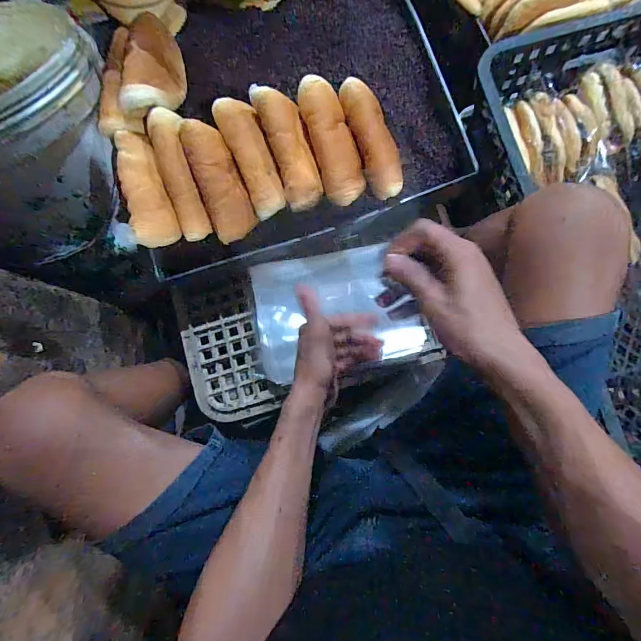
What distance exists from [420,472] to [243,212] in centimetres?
36.9

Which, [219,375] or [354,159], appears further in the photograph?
[219,375]

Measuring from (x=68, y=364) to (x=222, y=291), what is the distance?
20.8cm

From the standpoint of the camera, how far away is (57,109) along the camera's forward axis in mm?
434

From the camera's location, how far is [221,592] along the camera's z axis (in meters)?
0.287

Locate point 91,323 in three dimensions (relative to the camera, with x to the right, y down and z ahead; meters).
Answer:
(-0.318, 0.005, 0.540)

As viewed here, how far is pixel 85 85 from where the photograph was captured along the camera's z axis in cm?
46.1

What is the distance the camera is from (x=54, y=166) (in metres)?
0.461

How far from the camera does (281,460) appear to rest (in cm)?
34.6

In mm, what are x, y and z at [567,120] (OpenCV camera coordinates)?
(369, -298, 565)

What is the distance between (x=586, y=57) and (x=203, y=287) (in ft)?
2.164

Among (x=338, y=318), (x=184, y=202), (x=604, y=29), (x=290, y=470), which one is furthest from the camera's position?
(x=604, y=29)

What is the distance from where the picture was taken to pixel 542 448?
0.874ft

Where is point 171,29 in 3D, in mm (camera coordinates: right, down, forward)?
(-203, -397, 527)

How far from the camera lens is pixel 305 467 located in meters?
0.356

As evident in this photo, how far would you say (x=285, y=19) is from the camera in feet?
1.828

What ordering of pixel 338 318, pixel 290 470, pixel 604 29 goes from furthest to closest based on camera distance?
pixel 604 29
pixel 338 318
pixel 290 470

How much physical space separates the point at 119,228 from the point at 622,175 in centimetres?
79.8

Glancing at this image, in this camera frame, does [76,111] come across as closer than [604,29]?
Yes

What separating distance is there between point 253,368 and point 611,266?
0.425 m

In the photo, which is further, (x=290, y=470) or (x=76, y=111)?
(x=76, y=111)

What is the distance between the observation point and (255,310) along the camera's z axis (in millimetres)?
542

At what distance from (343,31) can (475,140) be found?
9.93 inches
